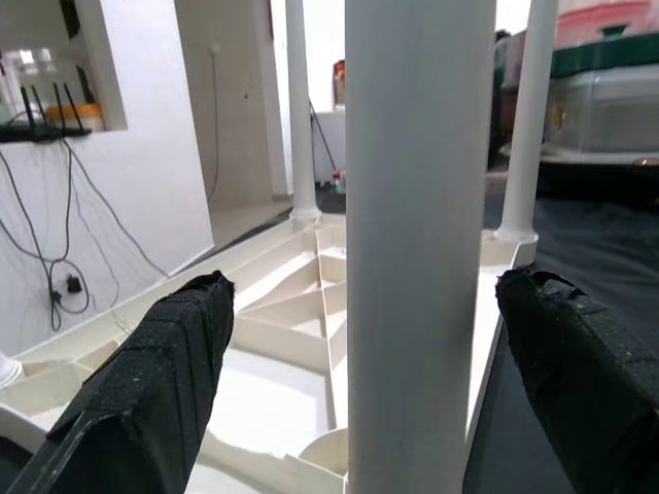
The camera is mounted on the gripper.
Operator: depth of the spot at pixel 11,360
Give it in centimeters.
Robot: 28.4 cm
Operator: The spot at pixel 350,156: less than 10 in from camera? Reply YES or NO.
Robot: YES
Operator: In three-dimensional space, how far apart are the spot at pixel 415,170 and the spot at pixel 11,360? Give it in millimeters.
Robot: 319 mm
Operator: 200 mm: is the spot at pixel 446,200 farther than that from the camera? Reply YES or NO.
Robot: NO
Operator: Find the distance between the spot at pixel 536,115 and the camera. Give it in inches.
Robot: 18.5 in
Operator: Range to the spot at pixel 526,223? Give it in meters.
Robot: 0.490 m
